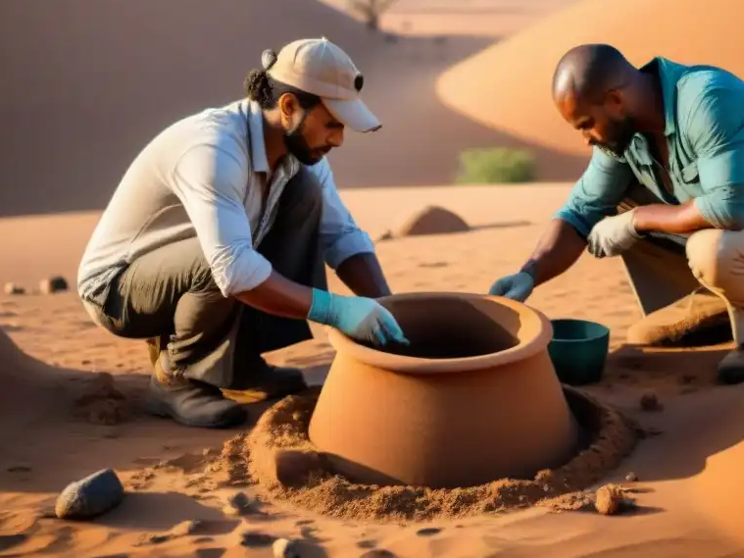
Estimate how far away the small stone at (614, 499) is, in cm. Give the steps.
Edge pixels: (593, 502), (634, 502)
Actual span ~ 11.7 cm
Span in the image = 634 - 593 = 41 px
Focal length ~ 980 px
Depth = focal length * actual span / span in the image = 980 * 11.7 / 41 = 279.7 cm
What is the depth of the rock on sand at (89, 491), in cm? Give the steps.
Edge pixels: (55, 513), (122, 484)
Actual span ~ 21.7 cm
Span in the image = sqrt((122 - 55)**2 + (513 - 484)**2) = 73 px
Depth = focal length * actual span / span in the image = 980 * 21.7 / 73 = 291.3 cm
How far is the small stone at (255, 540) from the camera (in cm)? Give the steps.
Edge pixels: (239, 538), (277, 538)
Actual span ~ 10.7 cm
Span in the image = 277 - 239 = 38 px
Depth = focal length * actual span / span in the image = 980 * 10.7 / 38 = 275.9 cm
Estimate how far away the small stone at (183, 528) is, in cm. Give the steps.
Edge pixels: (169, 531), (202, 524)
Actual span ~ 9.5 cm
Span in the image = sqrt((202 - 169)**2 + (531 - 524)**2) = 34 px
Depth = focal length * actual span / span in the image = 980 * 9.5 / 34 = 273.8 cm
